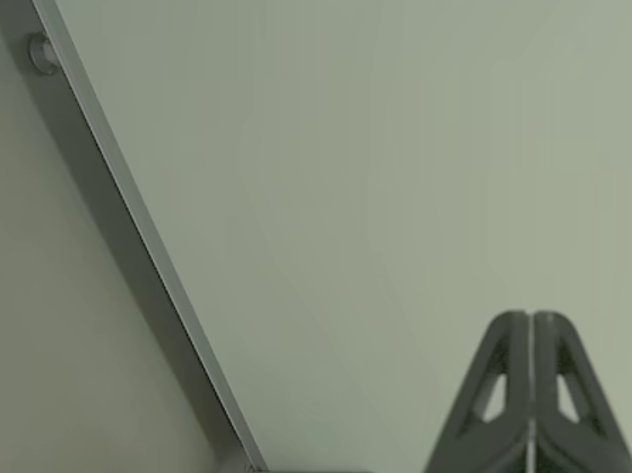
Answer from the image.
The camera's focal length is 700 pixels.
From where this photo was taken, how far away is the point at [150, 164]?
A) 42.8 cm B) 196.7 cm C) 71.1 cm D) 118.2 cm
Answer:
C
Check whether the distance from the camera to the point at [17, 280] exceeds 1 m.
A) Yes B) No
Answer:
B
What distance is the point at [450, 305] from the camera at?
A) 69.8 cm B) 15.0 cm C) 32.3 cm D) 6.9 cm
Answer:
A
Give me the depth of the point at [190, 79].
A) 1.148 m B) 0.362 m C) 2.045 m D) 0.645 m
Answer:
D
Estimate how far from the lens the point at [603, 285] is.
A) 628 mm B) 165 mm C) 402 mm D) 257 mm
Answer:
A
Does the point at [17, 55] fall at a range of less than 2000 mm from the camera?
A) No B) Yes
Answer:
B
